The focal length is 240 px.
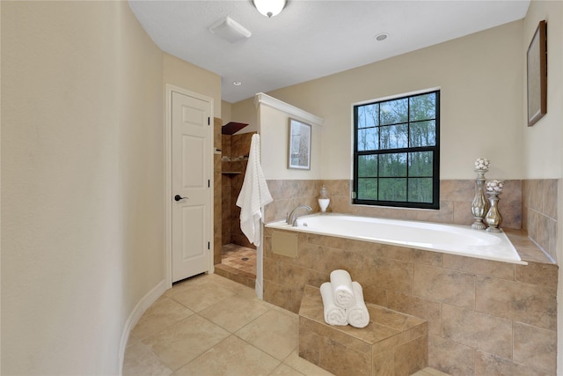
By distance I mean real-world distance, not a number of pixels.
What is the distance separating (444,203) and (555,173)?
3.88 feet

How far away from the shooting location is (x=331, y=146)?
325 centimetres

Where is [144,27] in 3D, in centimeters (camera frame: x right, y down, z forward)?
(-126, -147, 217)

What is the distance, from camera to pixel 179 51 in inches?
101

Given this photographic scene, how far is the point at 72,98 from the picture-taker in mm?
700

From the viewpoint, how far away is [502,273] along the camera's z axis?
4.43 ft

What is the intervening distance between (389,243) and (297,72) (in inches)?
95.7

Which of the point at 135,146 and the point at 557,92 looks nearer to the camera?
the point at 557,92

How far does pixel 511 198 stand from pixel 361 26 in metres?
2.08

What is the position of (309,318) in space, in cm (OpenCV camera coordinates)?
(19, 88, 159)

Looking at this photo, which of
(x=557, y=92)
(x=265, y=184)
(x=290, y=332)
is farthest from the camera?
(x=265, y=184)

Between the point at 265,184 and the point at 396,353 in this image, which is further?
the point at 265,184

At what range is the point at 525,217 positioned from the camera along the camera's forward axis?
199cm

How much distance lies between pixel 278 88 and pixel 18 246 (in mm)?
3578

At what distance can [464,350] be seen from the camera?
1439 millimetres

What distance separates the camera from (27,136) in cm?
48

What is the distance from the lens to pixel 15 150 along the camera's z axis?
447 millimetres

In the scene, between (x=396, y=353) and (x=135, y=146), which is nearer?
(x=396, y=353)

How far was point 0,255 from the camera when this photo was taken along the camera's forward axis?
405mm

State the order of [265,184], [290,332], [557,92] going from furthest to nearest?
[265,184] > [290,332] > [557,92]

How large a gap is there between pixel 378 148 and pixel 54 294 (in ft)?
10.0

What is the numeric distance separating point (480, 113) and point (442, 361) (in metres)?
2.18

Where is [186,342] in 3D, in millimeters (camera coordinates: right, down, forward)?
(-698, 1135, 1739)
